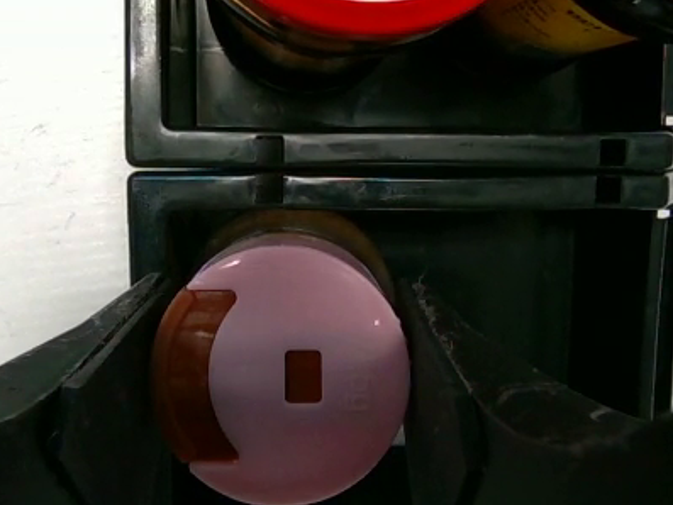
Q1. The pink-capped brown bottle located at 290,314 or pixel 178,16: which one is farther away from the camera? Write "skip" for anything that's not in the picture.
A1. Pixel 178,16.

Q2. distance from camera to pixel 239,173? A rough figure will do.
A2. About 162 mm.

